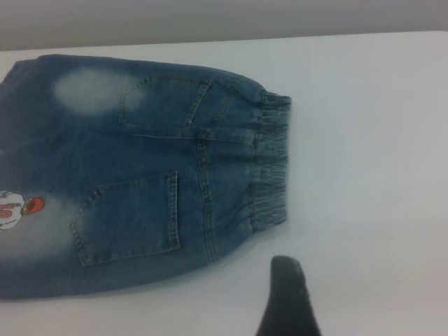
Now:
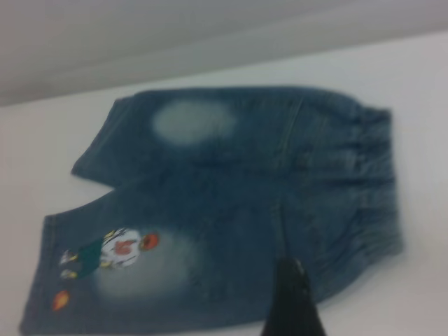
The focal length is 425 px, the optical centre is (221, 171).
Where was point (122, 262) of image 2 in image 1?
[1, 225]
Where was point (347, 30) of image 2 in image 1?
[260, 24]
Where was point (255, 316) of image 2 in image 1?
[139, 280]
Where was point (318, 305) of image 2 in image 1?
[202, 270]
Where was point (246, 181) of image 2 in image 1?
[147, 152]
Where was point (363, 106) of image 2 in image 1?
[267, 92]
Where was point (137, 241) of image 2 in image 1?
[20, 205]
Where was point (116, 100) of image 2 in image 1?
[17, 62]
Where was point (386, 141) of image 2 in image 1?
[283, 124]
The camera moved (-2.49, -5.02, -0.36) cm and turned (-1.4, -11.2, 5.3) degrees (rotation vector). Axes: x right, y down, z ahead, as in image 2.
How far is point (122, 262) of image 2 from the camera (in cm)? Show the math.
Match in image 1: (1, 225)
Lens distortion: small
Without the rotation = (1, 225) rotated by (1.4, 11.2, -5.3) degrees = (103, 226)
Parallax in y = 226 − 262 = -36 px
Pixels from centre = 226 − 171 = 55 px
Depth = (focal length × move down − pixels from centre × move ahead) ÷ parallax = (425 × (-5.02) − 55 × (-0.36)) ÷ (-36) = (-2133.5 − (-19.8)) ÷ (-36) = -2113.7 ÷ (-36) = 58.7 cm
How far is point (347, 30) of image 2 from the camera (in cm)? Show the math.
Match in image 1: (260, 24)
Lens distortion: small
Without the rotation = (260, 24) rotated by (1.4, 11.2, -5.3) degrees = (332, 0)
Parallax in y = 0 − 30 = -30 px
Pixels from centre = 0 − 171 = -171 px
Depth = (focal length × move down − pixels from centre × move ahead) ÷ parallax = (425 × (-5.02) − (-171) × (-0.36)) ÷ (-30) = (-2133.5 − 61.56) ÷ (-30) = -2195.06 ÷ (-30) = 73.2 cm
